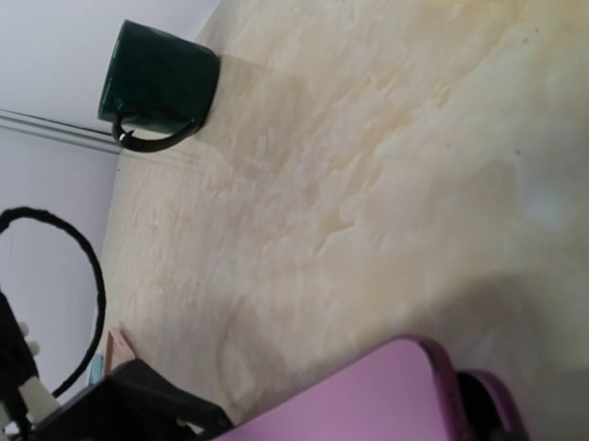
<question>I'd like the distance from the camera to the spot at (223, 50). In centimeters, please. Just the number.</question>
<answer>38.9</answer>
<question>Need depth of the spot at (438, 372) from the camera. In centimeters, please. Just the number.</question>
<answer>10.5</answer>
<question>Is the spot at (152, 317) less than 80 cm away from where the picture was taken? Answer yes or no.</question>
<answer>yes</answer>
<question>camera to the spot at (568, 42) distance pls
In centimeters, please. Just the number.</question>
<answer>10.7</answer>
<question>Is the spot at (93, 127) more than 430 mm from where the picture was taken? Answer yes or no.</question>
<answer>yes</answer>
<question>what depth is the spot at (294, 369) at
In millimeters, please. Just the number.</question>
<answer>194</answer>
